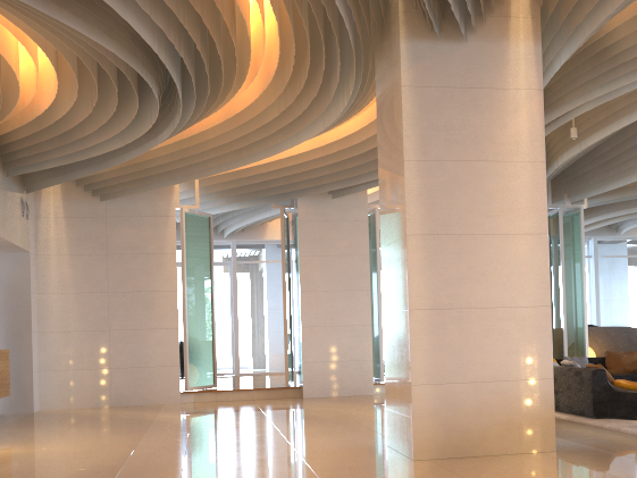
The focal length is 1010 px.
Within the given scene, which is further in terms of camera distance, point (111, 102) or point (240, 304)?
point (240, 304)

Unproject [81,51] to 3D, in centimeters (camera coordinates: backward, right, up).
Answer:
(-1006, -221, 175)

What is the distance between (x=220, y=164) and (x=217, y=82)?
3.32 m

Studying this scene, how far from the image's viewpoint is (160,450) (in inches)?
395

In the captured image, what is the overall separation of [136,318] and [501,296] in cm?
1050

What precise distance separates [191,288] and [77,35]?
980 centimetres

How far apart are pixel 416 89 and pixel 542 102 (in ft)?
3.66

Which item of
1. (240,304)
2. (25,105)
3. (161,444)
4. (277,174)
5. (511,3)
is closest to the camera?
(511,3)

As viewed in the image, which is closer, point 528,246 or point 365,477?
point 365,477

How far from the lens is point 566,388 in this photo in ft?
38.9

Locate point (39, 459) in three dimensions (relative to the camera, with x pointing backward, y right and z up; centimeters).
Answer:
(-972, -259, -207)

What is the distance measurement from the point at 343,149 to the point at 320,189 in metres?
1.83

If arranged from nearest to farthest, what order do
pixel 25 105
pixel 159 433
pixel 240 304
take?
pixel 159 433
pixel 25 105
pixel 240 304

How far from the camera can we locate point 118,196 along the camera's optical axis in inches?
688

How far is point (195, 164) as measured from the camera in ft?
50.7

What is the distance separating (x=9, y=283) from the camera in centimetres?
1707

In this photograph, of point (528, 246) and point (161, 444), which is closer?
point (528, 246)

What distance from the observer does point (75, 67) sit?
436 inches

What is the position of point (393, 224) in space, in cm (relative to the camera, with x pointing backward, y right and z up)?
(-895, 66, 13)

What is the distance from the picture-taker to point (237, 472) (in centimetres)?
801

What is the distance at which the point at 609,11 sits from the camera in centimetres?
780

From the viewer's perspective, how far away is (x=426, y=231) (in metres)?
8.40

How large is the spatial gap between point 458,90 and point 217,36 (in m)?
2.45
